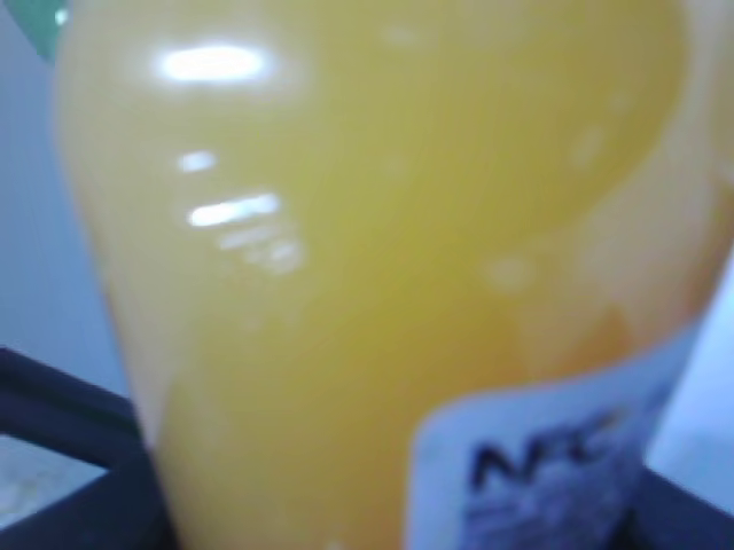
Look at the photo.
A string stretched from point (711, 533) to point (125, 503) would measure 2.7 inches.
Looking through the camera, point (135, 501) is about 2.8 inches away.
Point (677, 531) has a depth from the camera of 2.5 inches.
